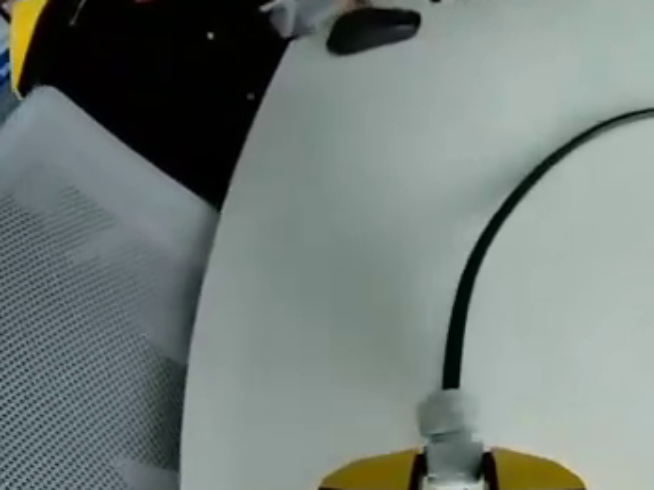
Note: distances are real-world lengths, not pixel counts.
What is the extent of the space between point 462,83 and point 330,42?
171mm

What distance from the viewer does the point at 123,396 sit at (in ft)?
0.689

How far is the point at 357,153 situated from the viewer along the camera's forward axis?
261 millimetres

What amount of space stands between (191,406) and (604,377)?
0.633 ft

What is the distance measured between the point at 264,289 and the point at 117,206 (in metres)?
0.134

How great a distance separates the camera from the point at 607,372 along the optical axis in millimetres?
120

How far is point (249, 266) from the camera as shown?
23.1 centimetres

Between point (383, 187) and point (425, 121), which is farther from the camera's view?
point (425, 121)

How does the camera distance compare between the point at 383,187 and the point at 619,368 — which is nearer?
the point at 619,368

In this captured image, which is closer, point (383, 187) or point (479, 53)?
point (383, 187)

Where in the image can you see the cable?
(472,266)

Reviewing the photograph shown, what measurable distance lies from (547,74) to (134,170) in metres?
0.315

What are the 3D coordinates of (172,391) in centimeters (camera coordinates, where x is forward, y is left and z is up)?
(22.9, 10.3, -8.8)

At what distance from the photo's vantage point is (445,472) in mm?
97

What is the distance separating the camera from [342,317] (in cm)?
18.6

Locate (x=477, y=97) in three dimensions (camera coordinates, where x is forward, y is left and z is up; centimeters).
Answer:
(25.8, -10.3, 10.8)

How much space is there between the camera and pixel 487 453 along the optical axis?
95 mm

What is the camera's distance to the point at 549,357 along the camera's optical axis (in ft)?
0.442
